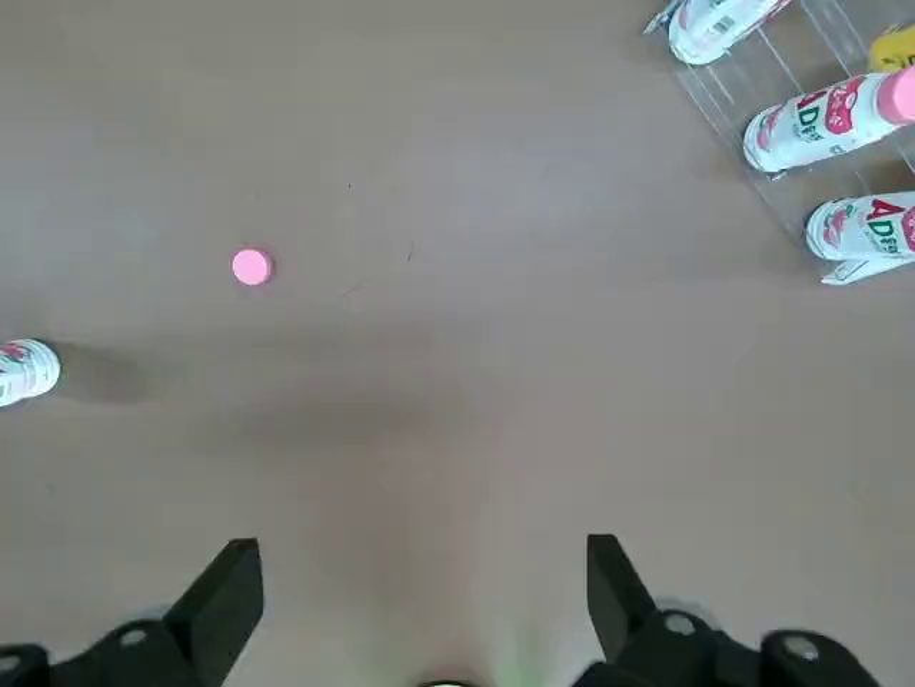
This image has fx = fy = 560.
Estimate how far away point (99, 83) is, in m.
0.586
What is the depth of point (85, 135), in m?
0.596
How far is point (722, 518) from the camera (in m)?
0.672
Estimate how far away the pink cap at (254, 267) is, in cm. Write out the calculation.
Actual size ≈ 4.5 cm
Edges: (232, 267), (272, 267)
Size in pixels = 272 − 232 = 40 px
Depth = focal length × actual size / size in pixels = 560 × 4.5 / 40 = 63.0 cm
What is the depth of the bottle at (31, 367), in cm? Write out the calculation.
Actual size ≈ 6.6 cm
Edges: (31, 339), (31, 397)
Size in pixels = 397 − 339 = 58 px
Depth = focal length × actual size / size in pixels = 560 × 6.6 / 58 = 63.7 cm
